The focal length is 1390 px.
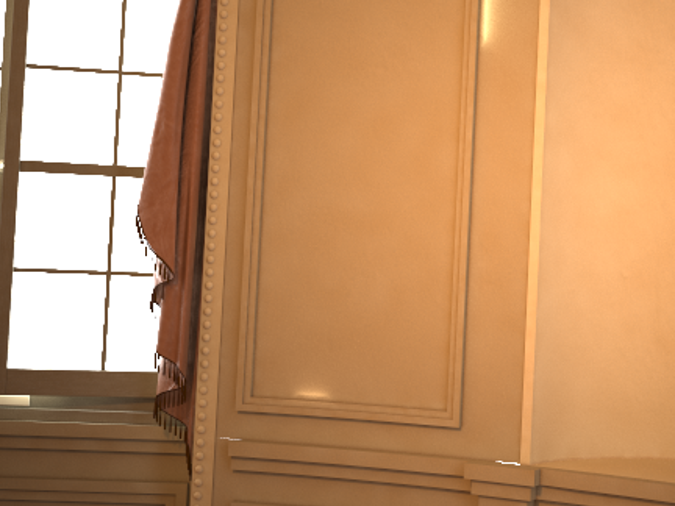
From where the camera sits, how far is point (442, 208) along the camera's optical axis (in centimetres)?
397

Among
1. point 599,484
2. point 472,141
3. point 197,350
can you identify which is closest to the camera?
point 599,484

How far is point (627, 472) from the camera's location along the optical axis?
373 cm

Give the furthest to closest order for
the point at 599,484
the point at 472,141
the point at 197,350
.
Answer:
the point at 197,350 → the point at 472,141 → the point at 599,484

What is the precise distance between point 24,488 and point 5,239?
2.55 feet

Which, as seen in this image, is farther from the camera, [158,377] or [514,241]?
[158,377]

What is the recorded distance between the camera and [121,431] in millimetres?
4483

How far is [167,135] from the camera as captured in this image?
13.7ft

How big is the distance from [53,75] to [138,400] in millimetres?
1050

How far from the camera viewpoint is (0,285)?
4.42 m

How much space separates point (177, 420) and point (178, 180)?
788 mm

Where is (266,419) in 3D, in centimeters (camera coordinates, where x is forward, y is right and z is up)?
(418, -20, -49)

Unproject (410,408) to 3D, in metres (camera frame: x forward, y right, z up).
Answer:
(4.00, 0.21, -0.44)

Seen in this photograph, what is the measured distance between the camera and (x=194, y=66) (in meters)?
4.23

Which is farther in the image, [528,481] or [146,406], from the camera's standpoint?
[146,406]

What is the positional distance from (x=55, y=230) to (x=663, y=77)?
6.34 feet

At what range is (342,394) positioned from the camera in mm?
4096

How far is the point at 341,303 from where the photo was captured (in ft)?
13.5

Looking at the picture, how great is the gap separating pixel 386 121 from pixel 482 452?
0.99 metres

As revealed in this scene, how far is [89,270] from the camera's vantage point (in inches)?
176

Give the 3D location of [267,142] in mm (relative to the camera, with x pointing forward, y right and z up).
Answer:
(4193, -204, 330)

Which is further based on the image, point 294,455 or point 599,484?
point 294,455

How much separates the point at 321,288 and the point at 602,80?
1026 millimetres
